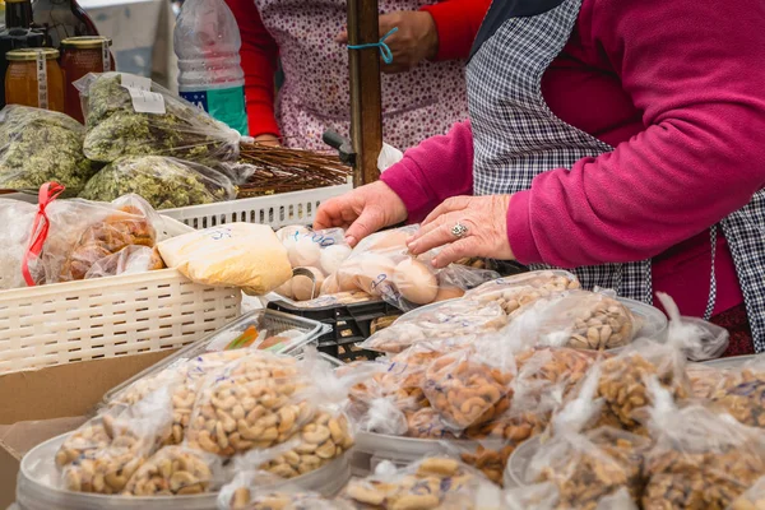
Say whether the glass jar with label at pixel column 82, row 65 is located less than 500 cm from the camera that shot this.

Yes.

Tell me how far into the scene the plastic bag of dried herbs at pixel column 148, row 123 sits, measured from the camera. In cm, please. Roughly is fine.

227 cm.

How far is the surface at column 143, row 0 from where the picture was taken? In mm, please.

3105 mm.

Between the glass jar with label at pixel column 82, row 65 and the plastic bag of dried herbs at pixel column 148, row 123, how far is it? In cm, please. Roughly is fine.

25 cm.

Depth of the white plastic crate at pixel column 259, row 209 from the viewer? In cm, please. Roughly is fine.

225 cm.

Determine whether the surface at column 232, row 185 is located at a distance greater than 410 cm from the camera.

No.

